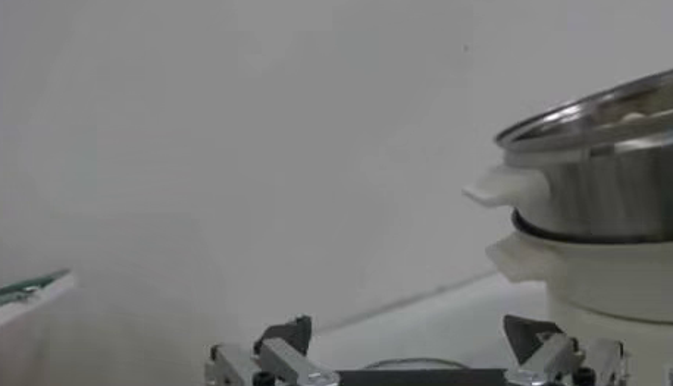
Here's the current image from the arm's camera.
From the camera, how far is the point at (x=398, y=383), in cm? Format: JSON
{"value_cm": 16.5}
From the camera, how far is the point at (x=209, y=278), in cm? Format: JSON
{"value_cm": 72.7}
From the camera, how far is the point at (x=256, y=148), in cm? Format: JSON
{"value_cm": 69.7}
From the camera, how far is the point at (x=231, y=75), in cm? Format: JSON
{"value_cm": 68.6}
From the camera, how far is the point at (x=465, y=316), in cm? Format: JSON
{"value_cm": 59.4}
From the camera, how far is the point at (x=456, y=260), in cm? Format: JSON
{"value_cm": 69.8}
